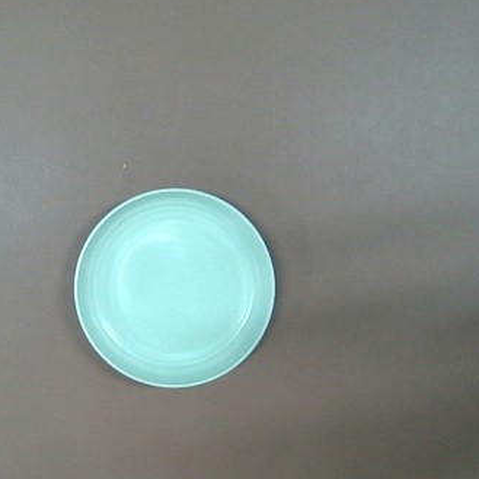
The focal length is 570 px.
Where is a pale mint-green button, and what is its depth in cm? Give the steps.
Location: (173, 275)
Endpoints: (74, 287), (274, 287)
Size in pixels = 274 - 74 = 200 px
Real size ~ 18.7 cm
Depth = focal length * real size / size in pixels = 570 * 18.7 / 200 = 53.3 cm
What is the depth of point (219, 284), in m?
0.541
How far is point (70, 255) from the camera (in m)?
0.545
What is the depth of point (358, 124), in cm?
51.5
